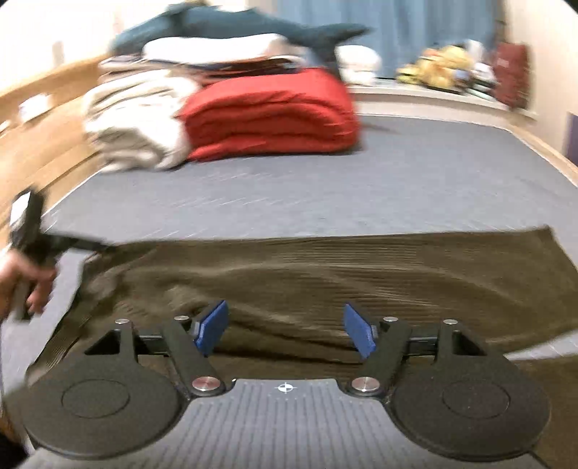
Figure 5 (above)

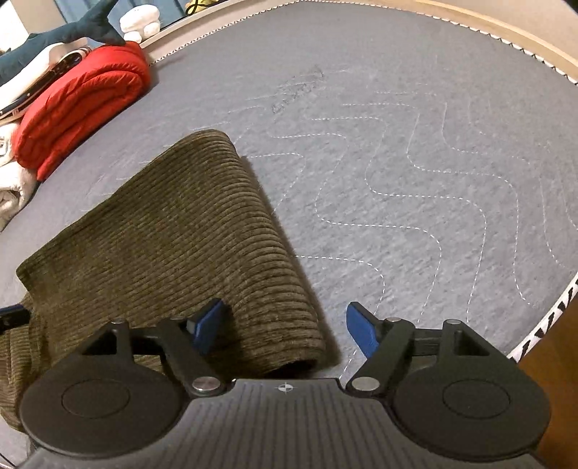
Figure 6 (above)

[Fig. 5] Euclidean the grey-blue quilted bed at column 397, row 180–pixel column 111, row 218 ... 80 cm
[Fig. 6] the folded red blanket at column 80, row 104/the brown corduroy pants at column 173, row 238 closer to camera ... The brown corduroy pants
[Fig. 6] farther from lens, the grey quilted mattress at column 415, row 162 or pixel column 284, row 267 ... The grey quilted mattress at column 415, row 162
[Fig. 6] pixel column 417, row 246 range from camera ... 16 cm
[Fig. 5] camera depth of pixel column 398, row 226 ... 47 cm
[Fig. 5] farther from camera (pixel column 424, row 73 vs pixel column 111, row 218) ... Pixel column 424, row 73
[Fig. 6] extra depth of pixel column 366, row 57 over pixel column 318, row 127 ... 9 cm
